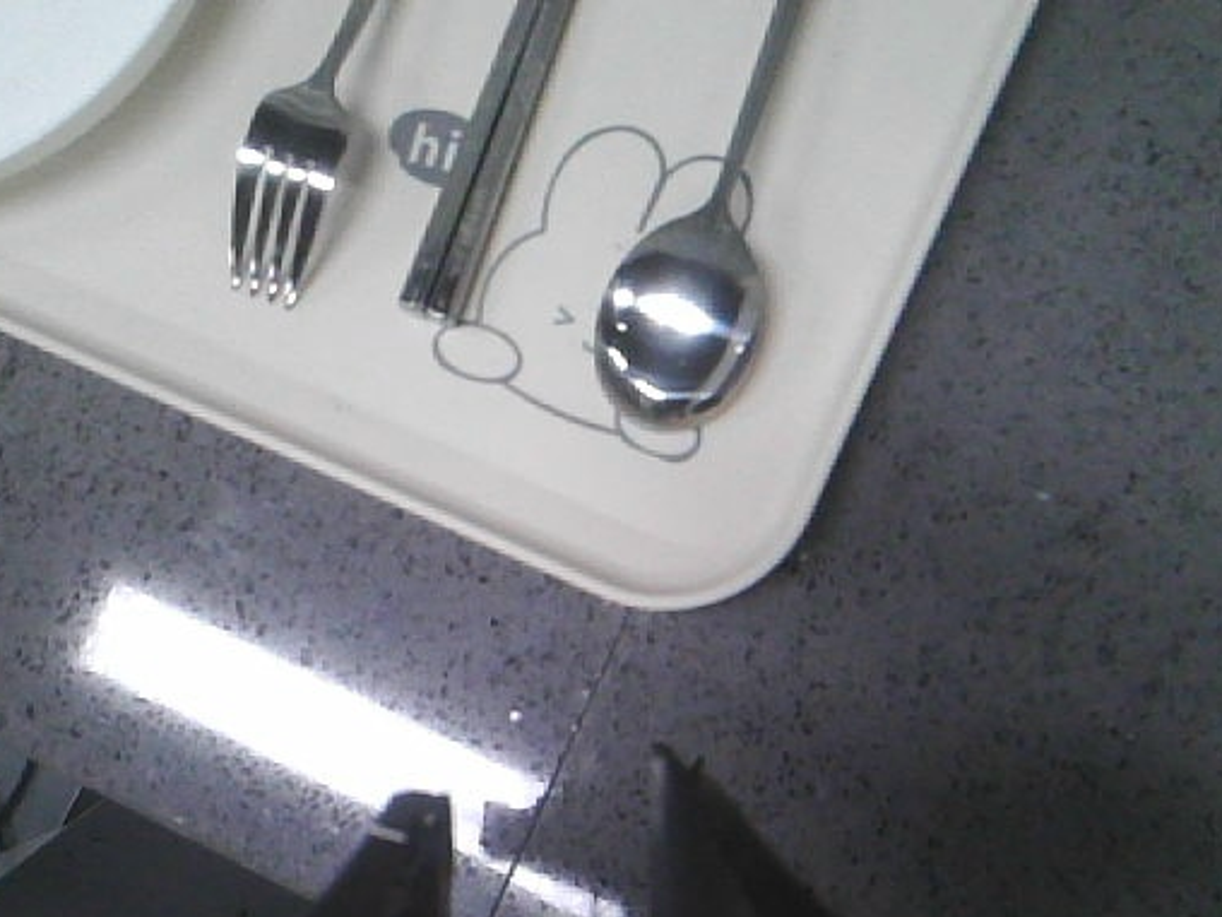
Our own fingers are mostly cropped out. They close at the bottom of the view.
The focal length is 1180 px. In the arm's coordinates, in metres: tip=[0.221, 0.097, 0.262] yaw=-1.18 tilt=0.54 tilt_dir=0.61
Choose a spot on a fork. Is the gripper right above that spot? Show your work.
Fork: pixel (289, 155)
Where the gripper would land: (649, 803)
Gap right in the picture ≈ -0.077 m
Gap up in the picture ≈ 0.150 m
Picture right, in the arm's axes = (cos(yaw), sin(yaw)) = (cos(-1.18), sin(-1.18)) = (0.381, -0.925)
Picture up, in the arm's axes = (-sin(yaw), cos(yaw)) = (0.925, 0.381)
Move = gap right × picture right + gap up × picture up = -0.077 × (0.381, -0.925) + 0.150 × (0.925, 0.381) = (0.109, 0.128) m
Target = tip + move = (0.221, 0.097) + (0.109, 0.128) = (0.330, 0.225) m
Distance to move = √(0.109² + 0.128²) = 0.168 m
Lined up (within 0.02 m)? 0.168 ≥ 0.02, so no
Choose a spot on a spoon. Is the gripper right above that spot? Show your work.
Spoon: pixel (679, 314)
Where the gripper would land: (649, 803)
Gap right in the picture ≈ 0.011 m
Gap up in the picture ≈ 0.107 m
Picture right, in the arm's axes = (cos(yaw), sin(yaw)) = (cos(-1.18), sin(-1.18)) = (0.381, -0.925)
Picture up, in the arm's axes = (-sin(yaw), cos(yaw)) = (0.925, 0.381)
Move = gap right × picture right + gap up × picture up = 0.011 × (0.381, -0.925) + 0.107 × (0.925, 0.381) = (0.103, 0.031) m
Target = tip + move = (0.221, 0.097) + (0.103, 0.031) = (0.324, 0.128) m
Distance to move = √(0.103² + 0.031²) = 0.108 m
Lined up (within 0.02 m)? 0.108 ≥ 0.02, so no
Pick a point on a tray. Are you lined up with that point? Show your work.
Tray: pixel (482, 427)
Where the gripper would land: (649, 803)
Gap right in the picture ≈ -0.036 m
Gap up in the picture ≈ 0.087 m
Picture right, in the arm's axes = (cos(yaw), sin(yaw)) = (cos(-1.18), sin(-1.18)) = (0.381, -0.925)
Picture up, in the arm's axes = (-sin(yaw), cos(yaw)) = (0.925, 0.381)
Move = gap right × picture right + gap up × picture up = -0.036 × (0.381, -0.925) + 0.087 × (0.925, 0.381) = (0.067, 0.066) m
Target = tip + move = (0.221, 0.097) + (0.067, 0.066) = (0.288, 0.163) m
Distance to move = √(0.067² + 0.066²) = 0.094 m
Lined up (within 0.02 m)? 0.094 ≥ 0.02, so no
